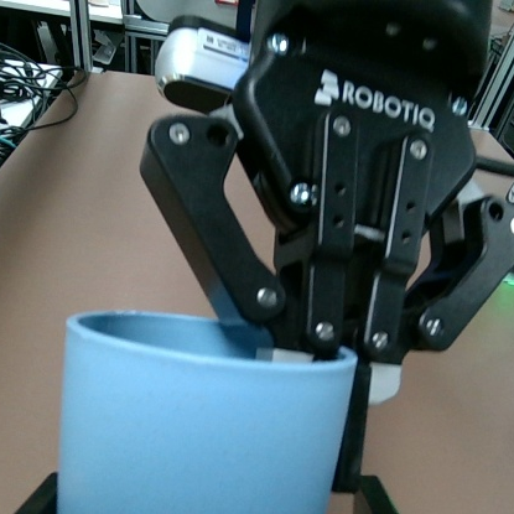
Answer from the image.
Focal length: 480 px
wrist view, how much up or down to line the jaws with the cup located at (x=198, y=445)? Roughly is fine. Go 3 centimetres up.
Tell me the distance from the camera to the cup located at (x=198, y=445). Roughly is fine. It's about 11 centimetres away.
